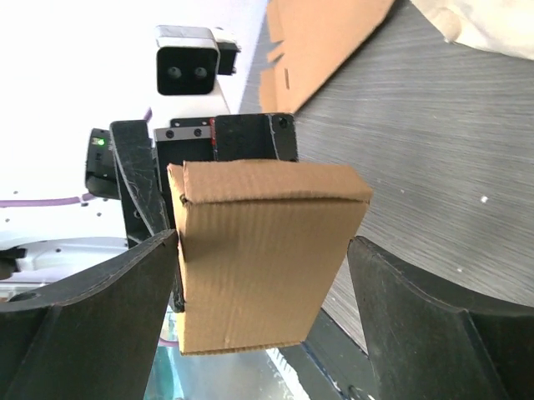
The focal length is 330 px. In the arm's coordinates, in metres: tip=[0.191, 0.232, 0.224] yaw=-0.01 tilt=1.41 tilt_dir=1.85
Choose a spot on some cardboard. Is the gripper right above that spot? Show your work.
Cardboard: pixel (265, 227)
Where the gripper would land: (262, 239)
Gap right in the picture ≈ 0.010 m
Gap up in the picture ≈ 0.003 m
Picture right, in the arm's axes = (cos(yaw), sin(yaw)) = (cos(-0.01), sin(-0.01)) = (1.000, -0.010)
Picture up, in the arm's axes = (-sin(yaw), cos(yaw)) = (0.010, 1.000)
Move = gap right × picture right + gap up × picture up = 0.010 × (1.000, -0.010) + 0.003 × (0.010, 1.000) = (0.010, 0.003) m
Goal = tip + move = (0.191, 0.232) + (0.010, 0.003) = (0.201, 0.235) m
Length of the move = √(0.010² + 0.003²) = 0.010 m
Lined up (within 0.02 m)? 0.010 < 0.02, so yes
